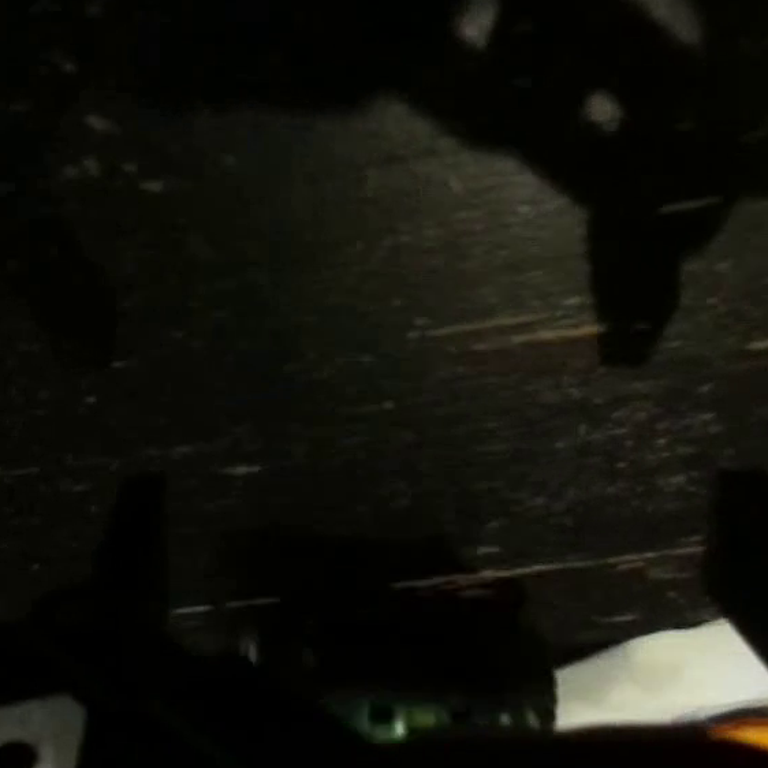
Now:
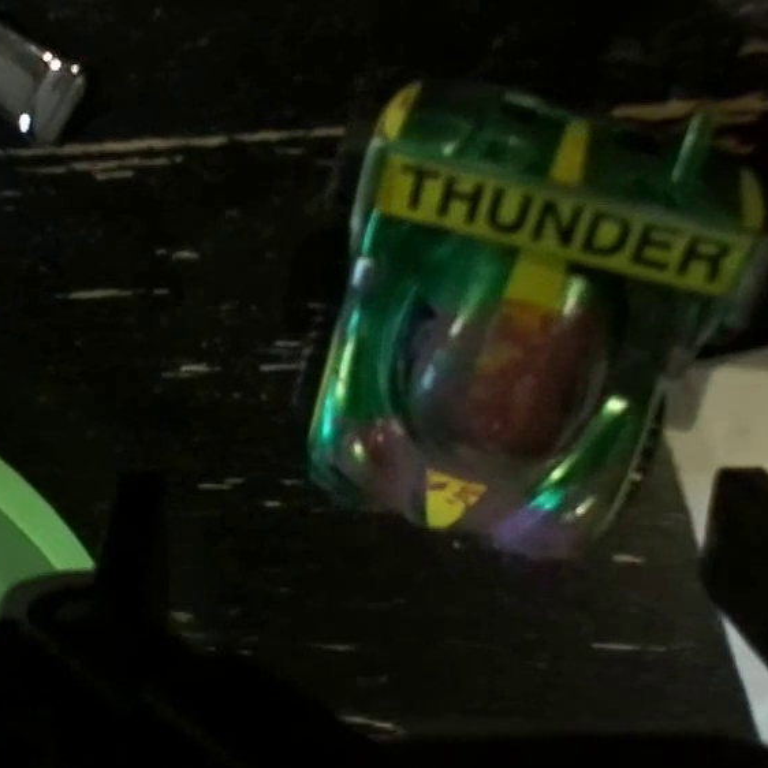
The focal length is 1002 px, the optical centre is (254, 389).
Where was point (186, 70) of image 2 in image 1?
[67, 591]
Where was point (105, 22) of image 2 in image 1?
out of view
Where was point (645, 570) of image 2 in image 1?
hidden
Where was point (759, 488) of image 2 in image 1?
on the gripper
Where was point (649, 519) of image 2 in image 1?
hidden
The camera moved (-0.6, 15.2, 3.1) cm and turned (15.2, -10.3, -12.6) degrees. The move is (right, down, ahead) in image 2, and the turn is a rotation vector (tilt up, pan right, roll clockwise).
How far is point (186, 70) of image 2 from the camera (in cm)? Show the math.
Same point in image 1: (67, 591)
Lens distortion: small
Corrected for the turn = (67, 591) rotated by (-15.2, 10.3, 12.6) degrees = (168, 850)
Parallax in y = 850 - 70 = 780 px
Pixels from centre = 850 - 389 = 461 px
Depth = (focal length · move down - pixels from centre · move ahead) / parallax = (1002 · 15.2 - 461 · 3.1) / 780 = (15230.4 - 1429.1) / 780 = 13801.3 / 780 = 17.7 cm
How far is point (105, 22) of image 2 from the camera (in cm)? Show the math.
Same point in image 1: out of view, so can't triangulate
Estimated depth ≈ 17.7 cm
